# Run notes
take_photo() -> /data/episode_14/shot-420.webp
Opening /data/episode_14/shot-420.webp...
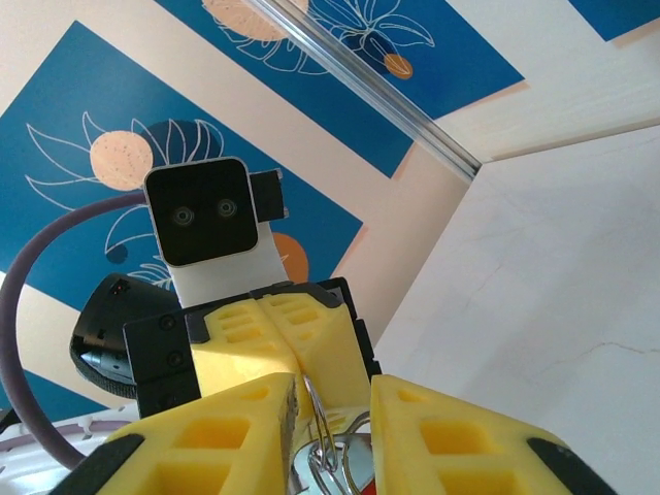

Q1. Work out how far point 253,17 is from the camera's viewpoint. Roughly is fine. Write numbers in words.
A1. seventy-five centimetres

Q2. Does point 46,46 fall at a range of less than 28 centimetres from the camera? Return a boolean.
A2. false

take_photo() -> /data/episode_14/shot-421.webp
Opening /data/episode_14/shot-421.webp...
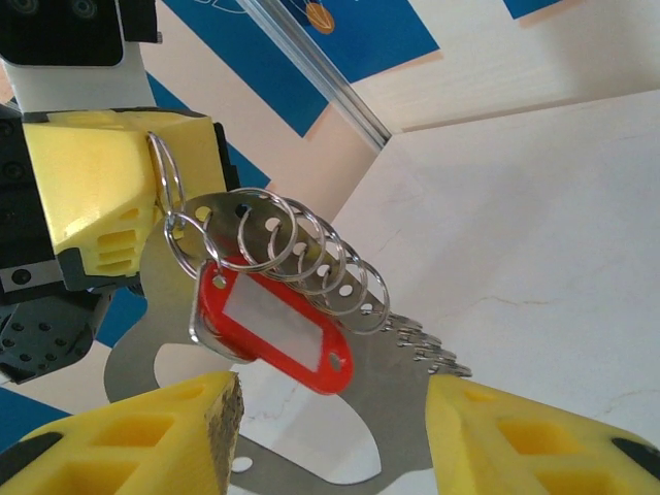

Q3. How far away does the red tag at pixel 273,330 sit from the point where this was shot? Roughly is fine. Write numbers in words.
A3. eleven centimetres

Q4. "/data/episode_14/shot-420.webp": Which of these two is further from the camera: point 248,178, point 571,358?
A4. point 571,358

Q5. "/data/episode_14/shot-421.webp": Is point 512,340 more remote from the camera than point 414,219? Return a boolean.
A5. false

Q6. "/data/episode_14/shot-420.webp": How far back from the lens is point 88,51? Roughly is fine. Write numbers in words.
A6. sixty-seven centimetres

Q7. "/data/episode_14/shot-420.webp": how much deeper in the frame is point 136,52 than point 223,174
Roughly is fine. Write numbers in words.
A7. fifty-two centimetres

